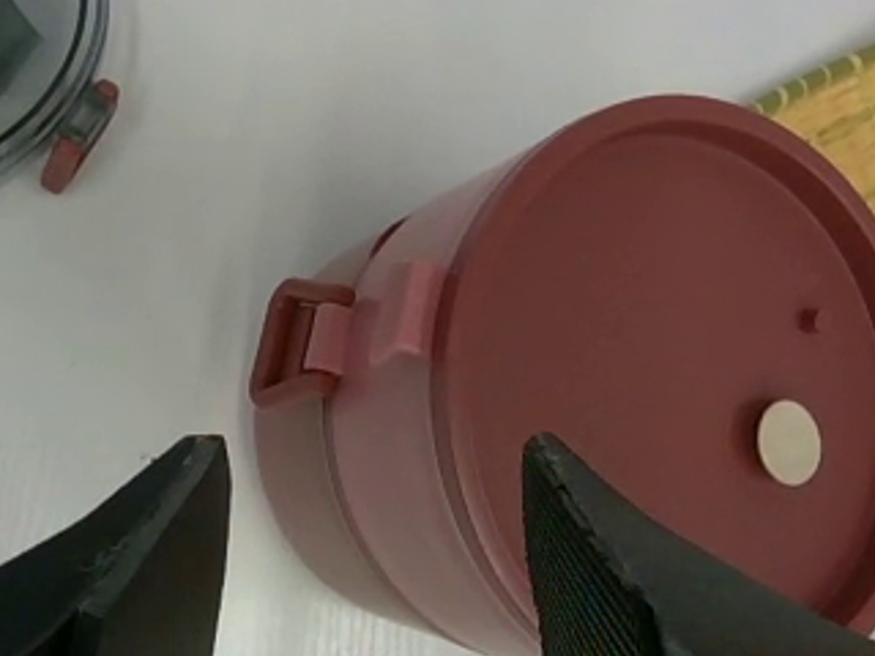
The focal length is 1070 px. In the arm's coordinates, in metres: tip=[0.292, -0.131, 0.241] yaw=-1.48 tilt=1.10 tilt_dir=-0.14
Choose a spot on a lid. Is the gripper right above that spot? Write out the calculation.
Lid: at (684, 302)
Going straight down, the gripper lands at: (99, 498)
Error right in the image ≈ 0.114 m
Error up in the image ≈ 0.045 m
Image right, in the arm's axes = (cos(yaw), sin(yaw)) = (cos(-1.48), sin(-1.48)) = (0.091, -0.996)
Image up, in the arm's axes = (-sin(yaw), cos(yaw)) = (0.996, 0.091)
Move = error right * image right + error up * image up = 0.114 * (0.091, -0.996) + 0.045 * (0.996, 0.091) = (0.055, -0.109) m
New position = tip + move = (0.292, -0.131) + (0.055, -0.109) = (0.347, -0.240) m
Length of the move = sqrt(0.055^2 + (-0.109)^2) = 0.122 m
Lined up (within 0.02 m)? 0.122 >= 0.02, so no
